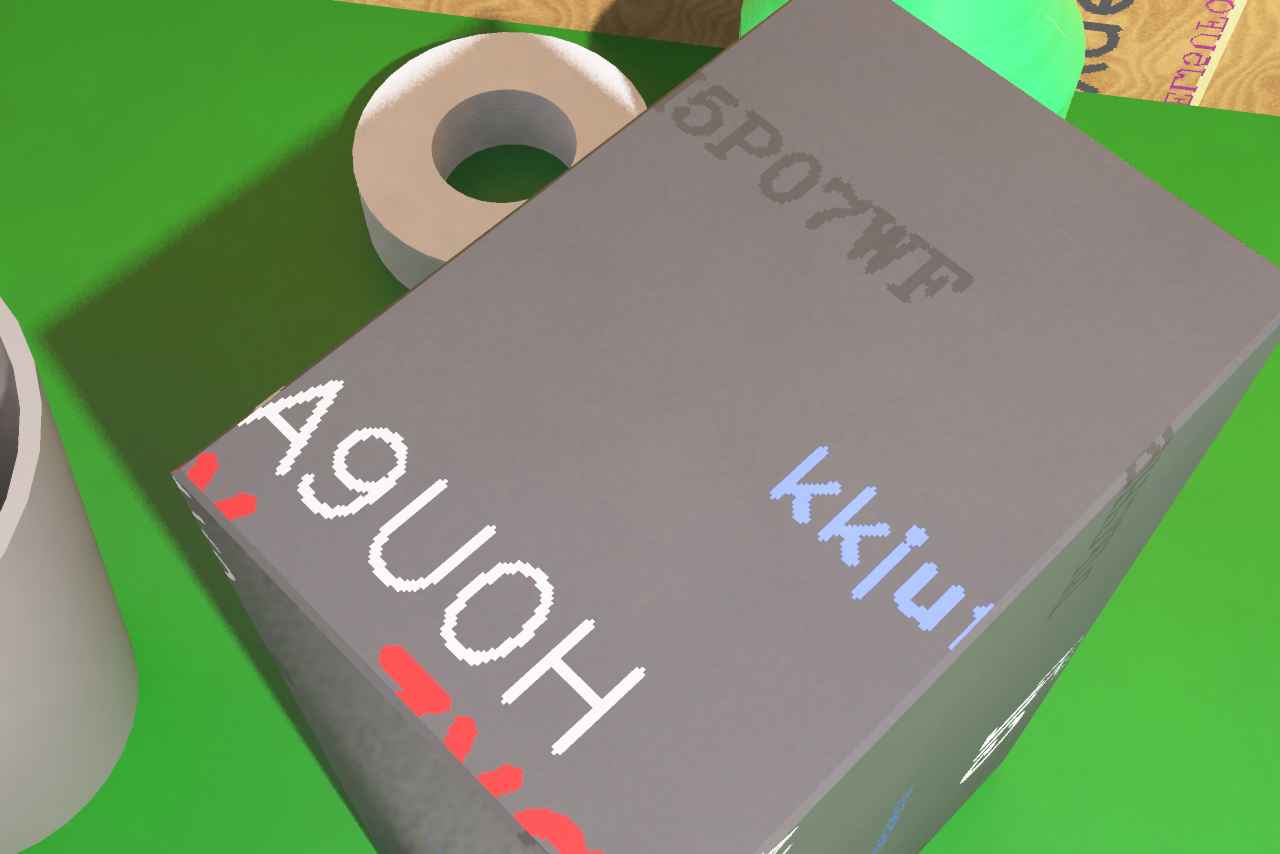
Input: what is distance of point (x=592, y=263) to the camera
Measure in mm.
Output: 162 mm
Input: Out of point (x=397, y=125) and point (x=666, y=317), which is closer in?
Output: Point (x=666, y=317)
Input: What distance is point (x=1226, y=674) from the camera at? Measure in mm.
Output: 306 mm
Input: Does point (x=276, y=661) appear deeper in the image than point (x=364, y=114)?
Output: No
